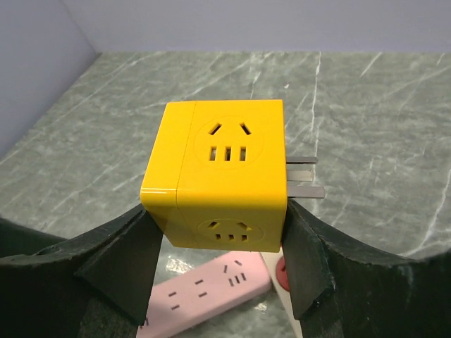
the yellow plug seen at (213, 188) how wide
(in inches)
Side to side, the width of the yellow plug seen at (213, 188) is about 2.3 inches.

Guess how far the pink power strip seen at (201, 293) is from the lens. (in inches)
The pink power strip seen at (201, 293) sits 10.2 inches from the camera.

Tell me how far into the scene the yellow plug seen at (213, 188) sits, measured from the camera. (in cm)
The range from the camera to the yellow plug seen at (213, 188) is 10.8 centimetres.

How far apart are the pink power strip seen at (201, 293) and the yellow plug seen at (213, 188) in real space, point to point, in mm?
distance from the pink power strip seen at (201, 293) to the yellow plug seen at (213, 188) is roughly 189 millimetres

